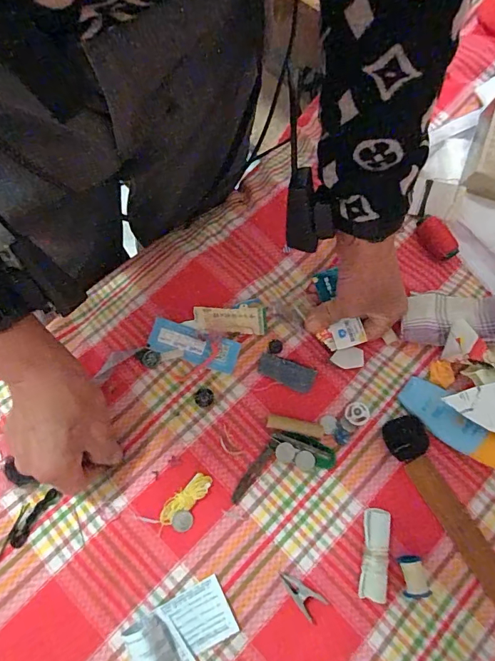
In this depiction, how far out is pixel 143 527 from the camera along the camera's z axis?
1.210 feet

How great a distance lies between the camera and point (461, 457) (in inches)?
16.04

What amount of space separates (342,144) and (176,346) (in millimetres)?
239

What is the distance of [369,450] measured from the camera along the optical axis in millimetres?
404

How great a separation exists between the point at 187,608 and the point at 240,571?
0.170 ft

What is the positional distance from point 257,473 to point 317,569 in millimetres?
96

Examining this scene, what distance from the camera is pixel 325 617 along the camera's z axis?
1.164 ft

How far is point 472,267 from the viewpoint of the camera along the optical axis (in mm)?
477

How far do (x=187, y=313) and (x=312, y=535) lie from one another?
0.246 metres

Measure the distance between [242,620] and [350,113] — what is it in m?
0.410

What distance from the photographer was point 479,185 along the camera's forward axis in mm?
478

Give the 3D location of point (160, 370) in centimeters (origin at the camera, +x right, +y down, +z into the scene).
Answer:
(-8.8, 4.0, 42.0)

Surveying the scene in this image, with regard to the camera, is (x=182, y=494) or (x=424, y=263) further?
(x=424, y=263)

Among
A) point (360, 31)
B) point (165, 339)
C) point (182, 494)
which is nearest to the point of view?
point (360, 31)

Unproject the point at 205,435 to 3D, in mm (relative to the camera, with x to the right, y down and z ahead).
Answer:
(-41, 100, 396)

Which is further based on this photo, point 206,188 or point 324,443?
point 206,188

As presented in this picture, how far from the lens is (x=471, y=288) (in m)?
0.466

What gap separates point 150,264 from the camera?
48.8cm

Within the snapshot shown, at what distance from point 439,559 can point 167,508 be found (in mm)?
251

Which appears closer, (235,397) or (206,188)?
(235,397)

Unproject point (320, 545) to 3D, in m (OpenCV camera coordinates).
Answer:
(0.066, 0.194, 0.374)

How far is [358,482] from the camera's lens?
392 millimetres

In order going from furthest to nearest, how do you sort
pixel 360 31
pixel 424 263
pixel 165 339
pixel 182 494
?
1. pixel 424 263
2. pixel 165 339
3. pixel 182 494
4. pixel 360 31
